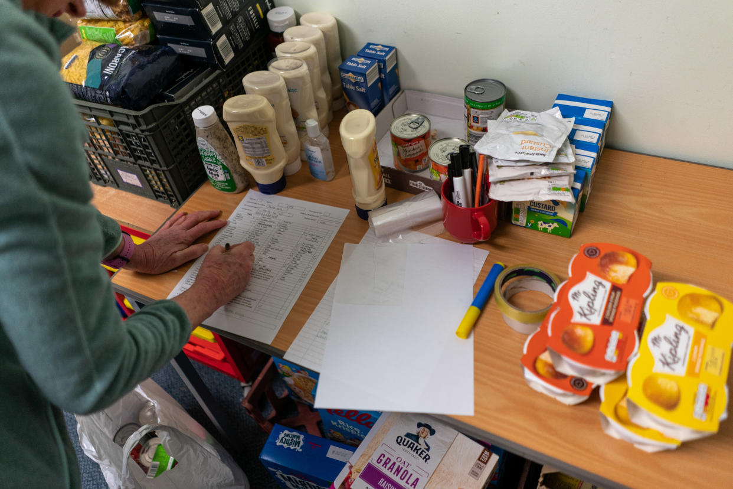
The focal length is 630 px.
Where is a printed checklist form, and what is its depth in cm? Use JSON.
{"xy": [273, 260], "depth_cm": 106.2}
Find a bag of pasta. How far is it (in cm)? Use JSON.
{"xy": [120, 73], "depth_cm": 108.8}
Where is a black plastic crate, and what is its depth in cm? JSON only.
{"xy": [160, 136], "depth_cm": 111.1}
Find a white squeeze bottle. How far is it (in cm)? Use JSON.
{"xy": [363, 161], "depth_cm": 102.0}
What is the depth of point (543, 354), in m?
0.832
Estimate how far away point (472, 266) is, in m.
0.996
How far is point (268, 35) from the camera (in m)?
1.297
